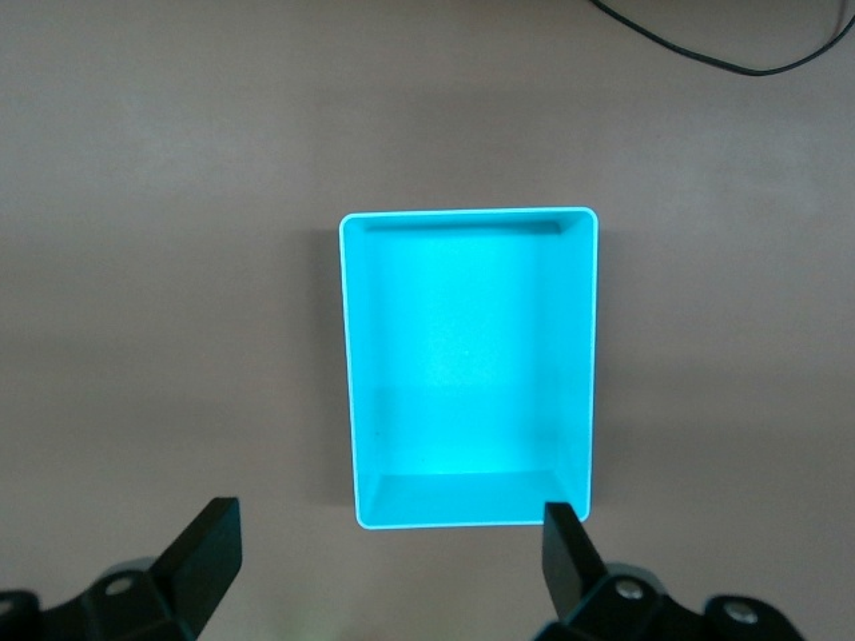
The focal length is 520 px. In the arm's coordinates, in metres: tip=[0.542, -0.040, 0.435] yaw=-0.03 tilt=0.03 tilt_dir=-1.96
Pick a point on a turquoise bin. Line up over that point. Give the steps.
Turquoise bin: at (470, 303)
Spot straight below the gripper: (422, 318)
Gap right in the picture: about 0.056 m
Gap up in the picture: about 0.016 m
Picture right, in the arm's axes = (cos(yaw), sin(yaw)) = (cos(-0.03), sin(-0.03)) = (1.000, -0.030)
Picture up, in the arm's axes = (-sin(yaw), cos(yaw)) = (0.030, 1.000)
Move = gap right * picture right + gap up * picture up = 0.056 * (1.000, -0.030) + 0.016 * (0.030, 1.000) = (0.056, 0.014) m
Target = tip + move = (0.542, -0.040) + (0.056, 0.014) = (0.598, -0.026) m
Length of the move = sqrt(0.056^2 + 0.014^2) = 0.058 m
Already lined up (within 0.02 m)? 0.058 >= 0.02, so no
